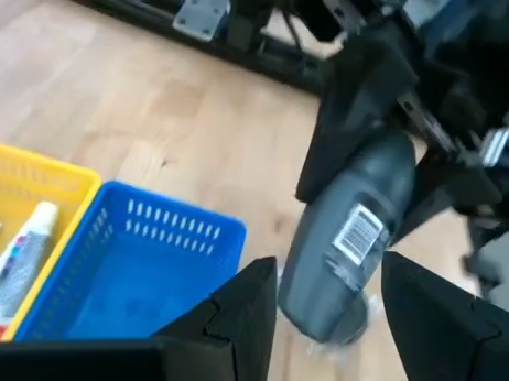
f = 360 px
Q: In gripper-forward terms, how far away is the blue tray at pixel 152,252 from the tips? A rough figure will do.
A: 7 inches more.
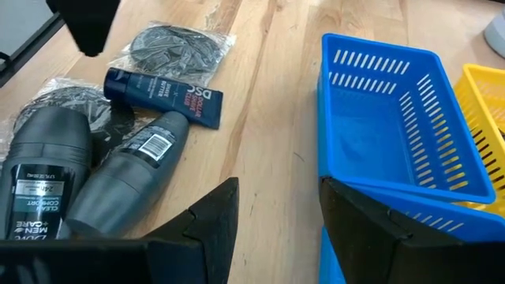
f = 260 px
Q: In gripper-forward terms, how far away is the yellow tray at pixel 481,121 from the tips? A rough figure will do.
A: 4 inches more.
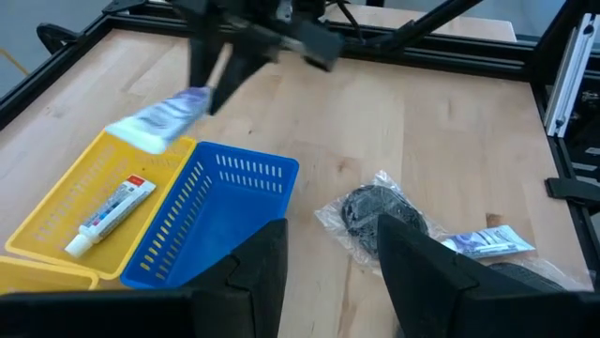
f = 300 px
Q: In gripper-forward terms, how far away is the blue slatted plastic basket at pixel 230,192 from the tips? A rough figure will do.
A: 9 inches more.
